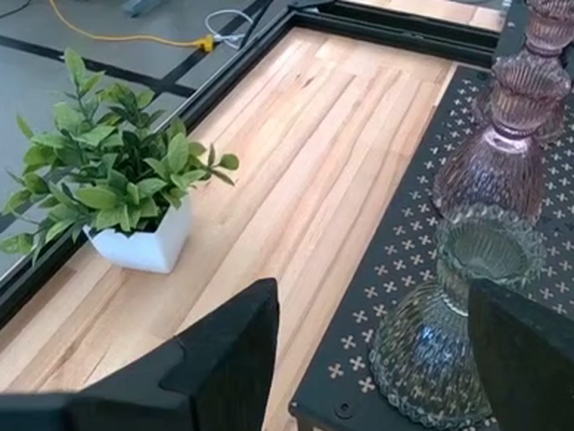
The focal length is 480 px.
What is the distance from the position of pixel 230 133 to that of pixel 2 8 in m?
2.995

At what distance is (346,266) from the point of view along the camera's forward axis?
438 millimetres

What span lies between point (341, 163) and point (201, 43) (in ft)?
7.359

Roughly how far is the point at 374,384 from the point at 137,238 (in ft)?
0.790

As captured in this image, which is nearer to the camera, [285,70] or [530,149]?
[530,149]

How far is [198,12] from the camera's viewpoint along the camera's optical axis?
2.812 metres

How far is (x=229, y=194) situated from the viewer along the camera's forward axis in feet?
1.671

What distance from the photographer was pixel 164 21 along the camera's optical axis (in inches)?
108.24

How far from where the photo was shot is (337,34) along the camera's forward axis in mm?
730

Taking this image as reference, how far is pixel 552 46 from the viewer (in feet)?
0.978

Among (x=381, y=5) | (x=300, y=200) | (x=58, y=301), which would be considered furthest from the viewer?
(x=381, y=5)

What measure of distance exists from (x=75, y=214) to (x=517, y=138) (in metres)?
0.295

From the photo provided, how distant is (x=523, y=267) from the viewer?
161 mm

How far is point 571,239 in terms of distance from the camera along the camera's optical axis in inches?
10.94

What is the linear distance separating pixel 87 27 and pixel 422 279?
9.581 feet

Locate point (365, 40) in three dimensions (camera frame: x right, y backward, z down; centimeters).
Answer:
(11.9, -71.5, -26.4)

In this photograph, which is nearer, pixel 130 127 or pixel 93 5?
pixel 130 127

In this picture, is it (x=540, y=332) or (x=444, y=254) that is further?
(x=444, y=254)

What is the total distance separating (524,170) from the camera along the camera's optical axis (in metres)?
0.268

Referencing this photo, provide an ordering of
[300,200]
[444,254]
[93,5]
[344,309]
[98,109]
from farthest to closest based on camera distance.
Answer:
[93,5], [300,200], [98,109], [344,309], [444,254]

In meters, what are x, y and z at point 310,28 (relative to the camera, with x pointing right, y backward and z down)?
(0.038, -0.744, -0.290)

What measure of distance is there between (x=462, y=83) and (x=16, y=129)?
217.7cm

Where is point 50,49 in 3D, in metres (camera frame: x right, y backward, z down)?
(-1.203, -2.572, -0.853)
